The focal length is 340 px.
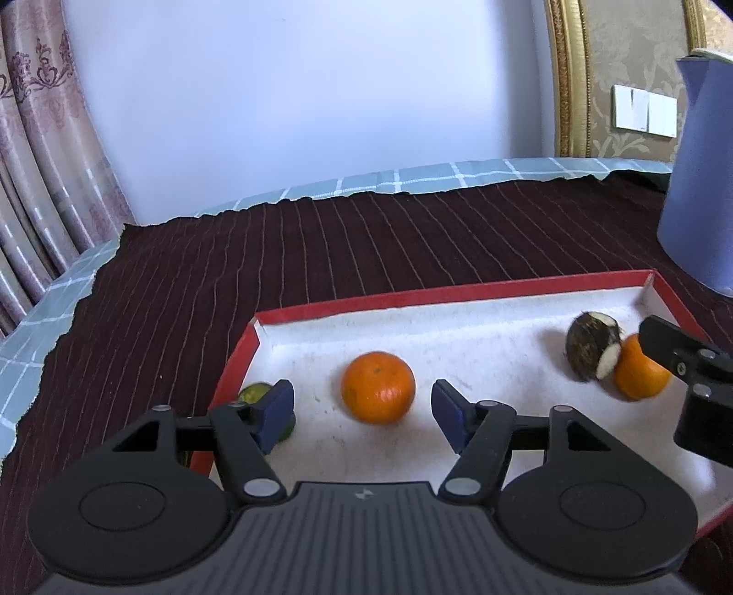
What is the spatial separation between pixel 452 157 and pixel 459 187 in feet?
1.119

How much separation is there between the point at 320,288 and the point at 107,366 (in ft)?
0.794

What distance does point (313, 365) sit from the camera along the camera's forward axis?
238 mm

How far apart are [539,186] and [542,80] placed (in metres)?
0.358

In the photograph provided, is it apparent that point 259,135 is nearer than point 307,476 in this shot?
No

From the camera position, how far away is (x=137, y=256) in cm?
45.8

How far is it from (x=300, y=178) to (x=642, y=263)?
2.460 feet

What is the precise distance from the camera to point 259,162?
78.5cm

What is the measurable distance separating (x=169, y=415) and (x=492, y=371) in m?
0.185

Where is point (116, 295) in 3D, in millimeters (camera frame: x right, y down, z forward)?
(-342, -12, 386)

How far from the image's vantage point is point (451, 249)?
12.52 inches

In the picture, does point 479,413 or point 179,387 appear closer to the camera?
point 479,413

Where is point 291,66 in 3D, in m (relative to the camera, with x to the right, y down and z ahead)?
(-0.159, -0.526, 0.613)

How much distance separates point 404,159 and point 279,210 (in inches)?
15.71

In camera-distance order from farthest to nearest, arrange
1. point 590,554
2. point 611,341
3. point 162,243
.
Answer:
1. point 162,243
2. point 611,341
3. point 590,554

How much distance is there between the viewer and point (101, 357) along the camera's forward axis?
0.962ft

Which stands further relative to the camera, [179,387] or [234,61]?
[234,61]

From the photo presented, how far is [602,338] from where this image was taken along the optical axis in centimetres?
16.1

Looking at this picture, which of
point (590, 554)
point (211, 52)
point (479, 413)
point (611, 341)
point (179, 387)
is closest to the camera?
point (590, 554)

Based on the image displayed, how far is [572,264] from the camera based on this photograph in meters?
0.270

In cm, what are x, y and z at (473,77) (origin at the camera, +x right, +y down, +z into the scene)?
(23.1, -47.5, 57.4)

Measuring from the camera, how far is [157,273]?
40.2 cm

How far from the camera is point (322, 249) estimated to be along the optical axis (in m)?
0.360
